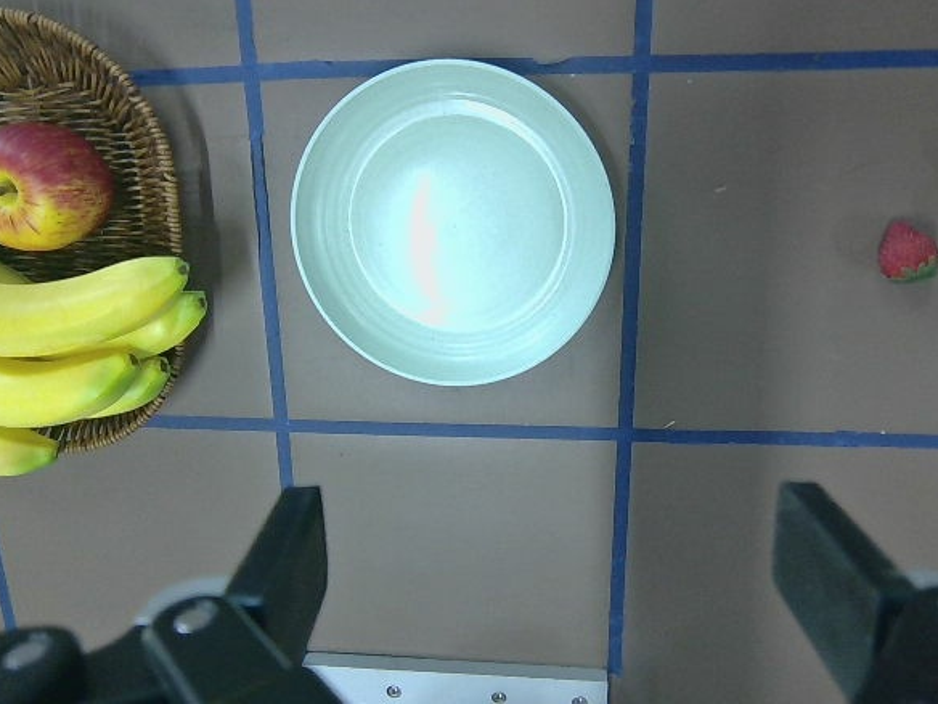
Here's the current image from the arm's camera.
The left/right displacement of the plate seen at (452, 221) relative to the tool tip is 1.8 in left.
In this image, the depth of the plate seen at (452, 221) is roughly 18.6 in.
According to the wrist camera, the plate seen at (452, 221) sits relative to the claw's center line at 1.3 in up.
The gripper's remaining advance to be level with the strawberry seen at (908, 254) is 11.4 in.
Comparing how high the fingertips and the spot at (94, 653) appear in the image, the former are higher.
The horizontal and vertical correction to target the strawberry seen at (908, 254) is 8.7 in right and 0.6 in up.
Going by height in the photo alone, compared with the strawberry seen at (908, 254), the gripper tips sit lower.
